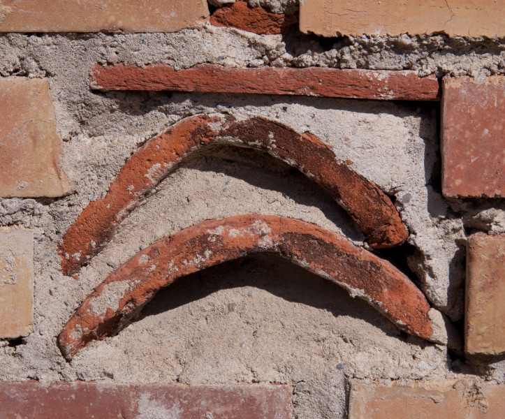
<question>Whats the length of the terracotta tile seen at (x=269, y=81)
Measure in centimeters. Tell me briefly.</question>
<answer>From one end to the other, the terracotta tile seen at (x=269, y=81) is roughly 19.3 cm.</answer>
